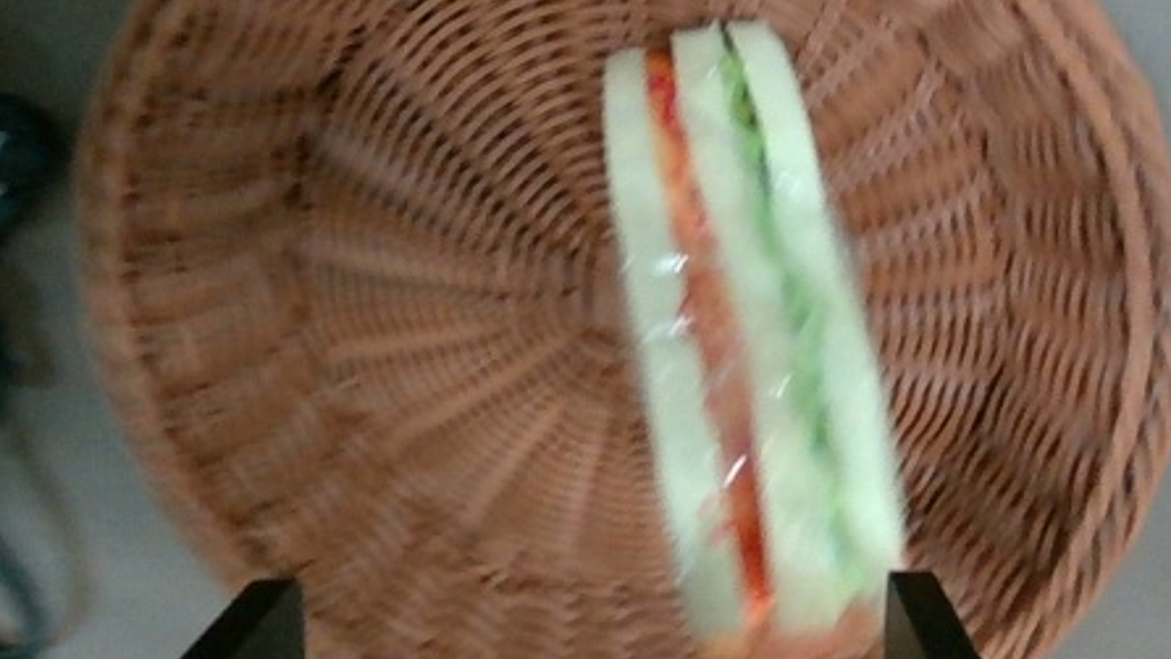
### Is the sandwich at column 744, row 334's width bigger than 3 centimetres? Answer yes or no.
Yes.

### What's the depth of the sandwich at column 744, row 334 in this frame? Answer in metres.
About 0.215 metres.

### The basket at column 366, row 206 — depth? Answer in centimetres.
About 30.7 centimetres.

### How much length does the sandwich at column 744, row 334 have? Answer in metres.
About 0.148 metres.

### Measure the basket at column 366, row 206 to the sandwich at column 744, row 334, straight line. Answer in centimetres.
About 14.8 centimetres.

